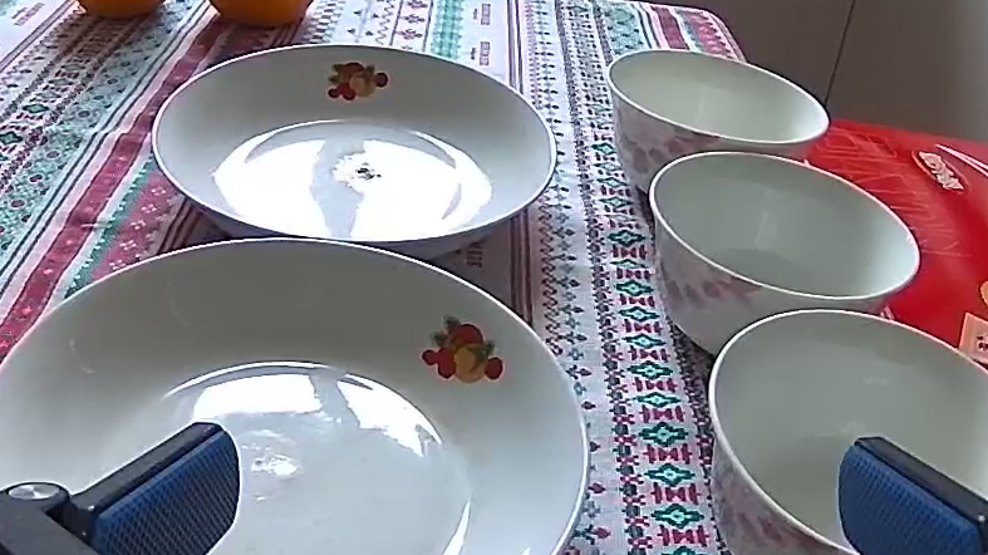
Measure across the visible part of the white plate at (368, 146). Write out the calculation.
Real size ~ 18.3 cm
Edges: (156, 119), (552, 171)
Size in pixels = sqrt((552 - 156)**2 + (171 - 119)**2) = 399 px
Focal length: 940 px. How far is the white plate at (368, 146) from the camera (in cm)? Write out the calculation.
Distance from the camera = focal length * real size / size in pixels = 940 * 18.3 / 399 = 43.1 cm
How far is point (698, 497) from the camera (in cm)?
29.9
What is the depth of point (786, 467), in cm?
29.4
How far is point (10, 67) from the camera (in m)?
0.49
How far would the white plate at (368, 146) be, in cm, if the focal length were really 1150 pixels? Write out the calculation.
Distance from the camera = focal length * real size / size in pixels = 1150 * 18.3 / 399 = 52.7 cm
